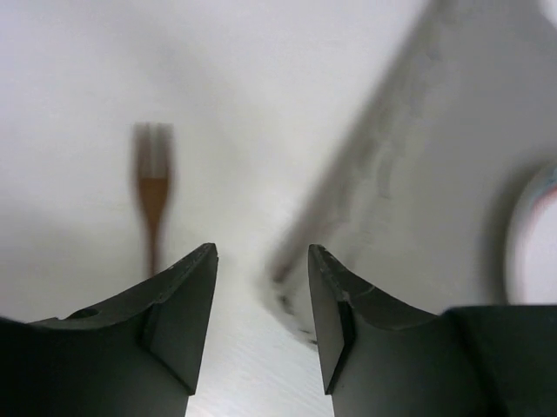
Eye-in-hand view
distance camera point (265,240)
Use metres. 0.223 meters.
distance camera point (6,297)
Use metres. 0.183 meters.
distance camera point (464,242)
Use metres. 0.256 meters.
